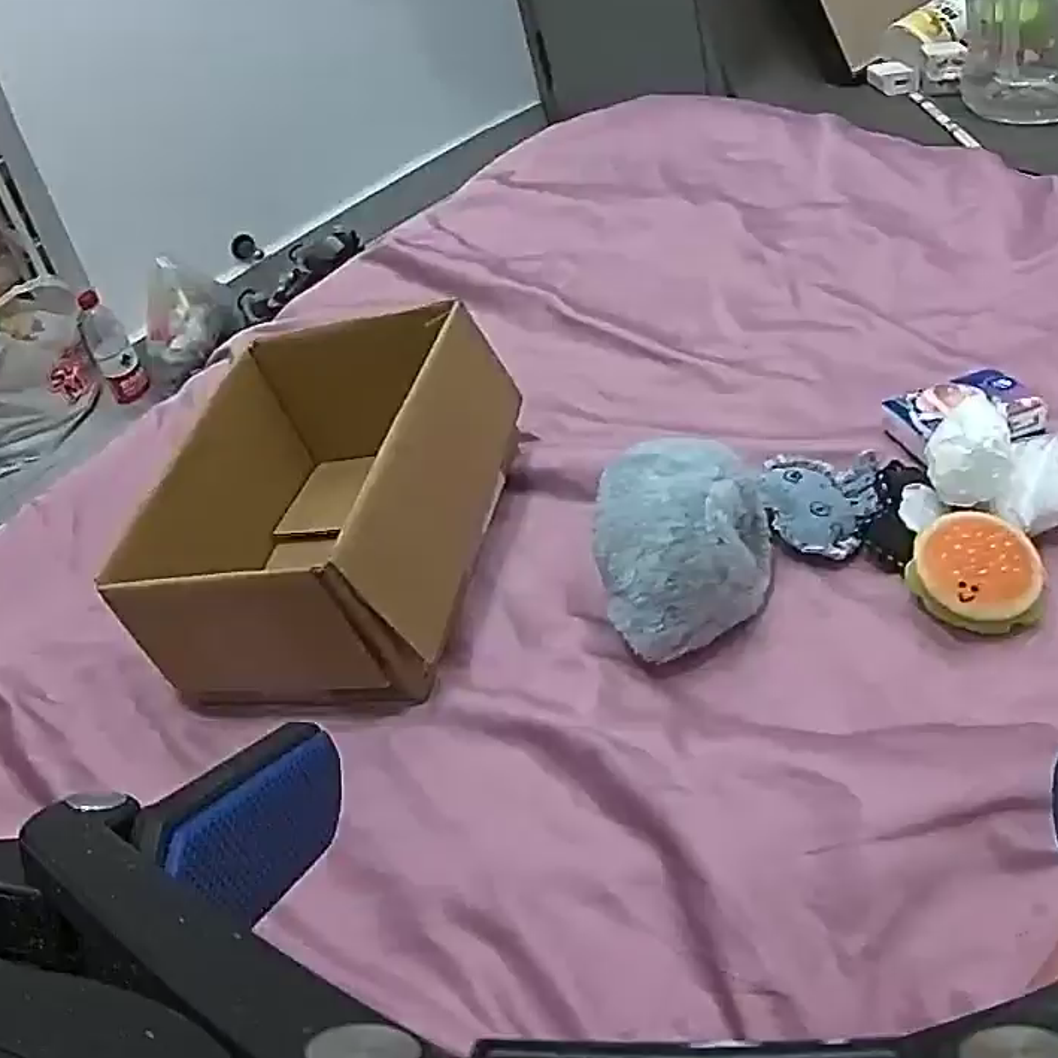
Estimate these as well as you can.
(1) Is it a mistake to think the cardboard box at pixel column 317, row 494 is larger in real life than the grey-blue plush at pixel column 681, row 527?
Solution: no
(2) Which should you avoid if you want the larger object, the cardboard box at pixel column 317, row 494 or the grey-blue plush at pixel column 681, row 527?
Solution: the grey-blue plush
